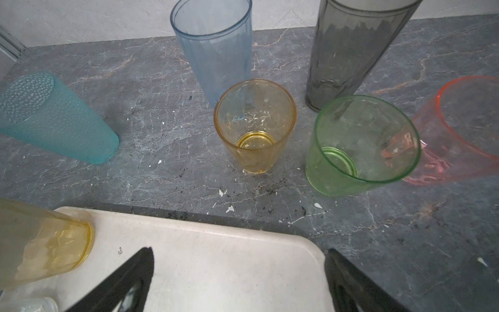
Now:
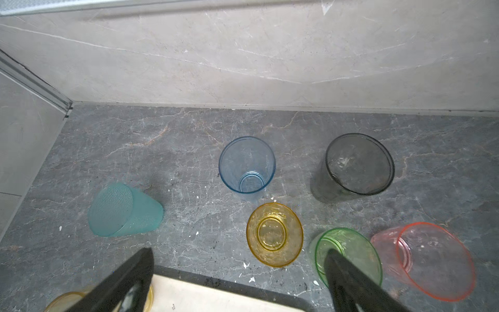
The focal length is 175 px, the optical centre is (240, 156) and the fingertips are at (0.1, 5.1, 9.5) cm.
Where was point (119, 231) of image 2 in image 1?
[23, 124]
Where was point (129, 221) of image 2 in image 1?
[39, 112]
